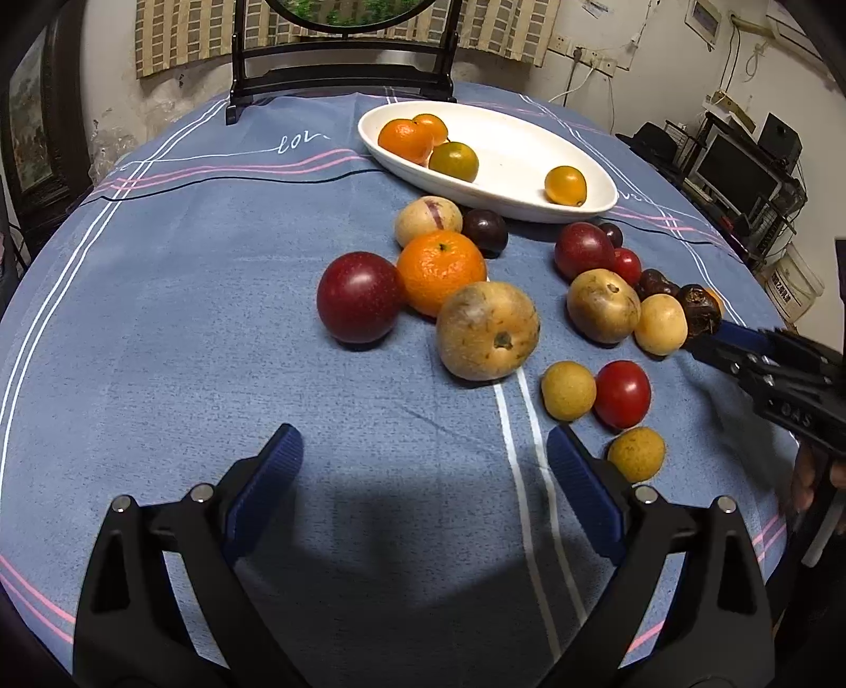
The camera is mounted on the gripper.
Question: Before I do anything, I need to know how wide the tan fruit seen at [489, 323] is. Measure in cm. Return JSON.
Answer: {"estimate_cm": 4}

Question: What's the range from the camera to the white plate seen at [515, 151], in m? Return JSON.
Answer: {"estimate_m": 0.32}

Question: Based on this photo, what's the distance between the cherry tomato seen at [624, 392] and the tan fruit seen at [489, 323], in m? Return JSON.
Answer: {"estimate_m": 0.07}

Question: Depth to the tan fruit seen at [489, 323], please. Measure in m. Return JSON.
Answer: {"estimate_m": 0.12}

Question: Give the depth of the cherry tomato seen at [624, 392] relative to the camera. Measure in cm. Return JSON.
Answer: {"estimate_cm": 12}

